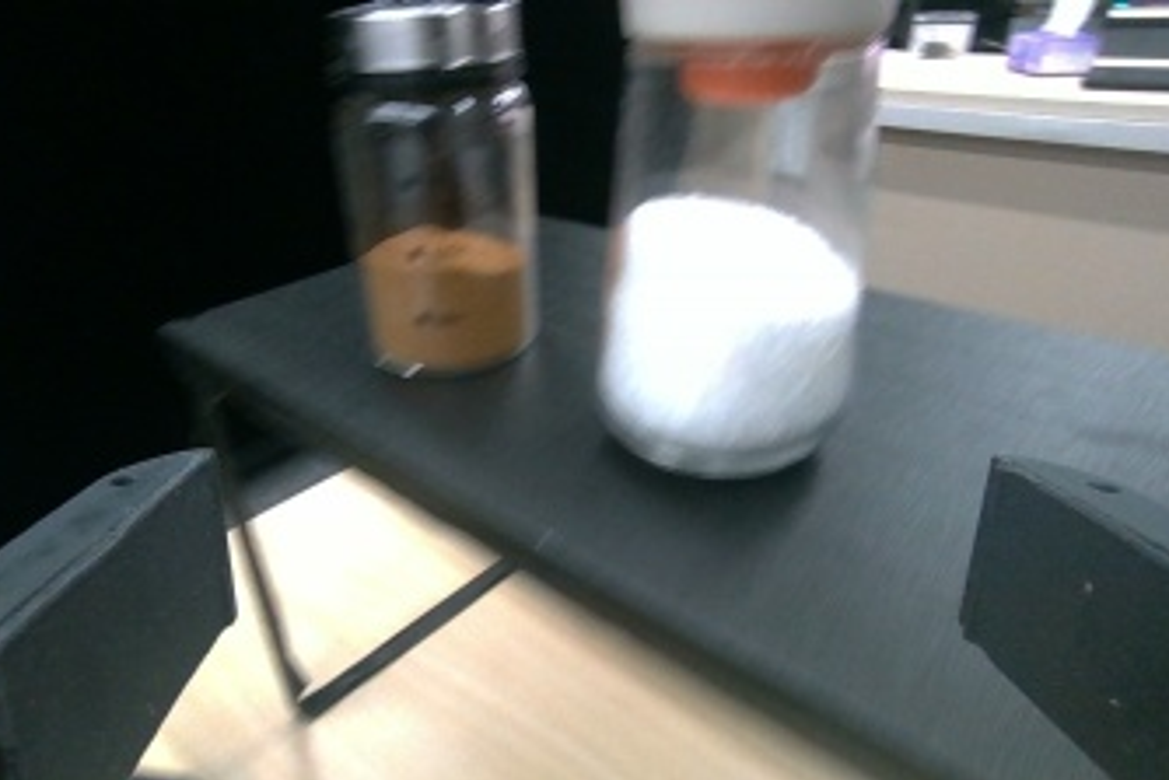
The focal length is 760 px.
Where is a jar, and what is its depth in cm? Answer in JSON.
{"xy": [435, 113], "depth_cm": 21.0}
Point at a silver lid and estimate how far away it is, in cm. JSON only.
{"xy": [397, 36], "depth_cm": 20.4}
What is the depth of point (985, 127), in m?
1.336
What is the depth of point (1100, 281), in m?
1.276
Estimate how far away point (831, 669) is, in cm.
13.1
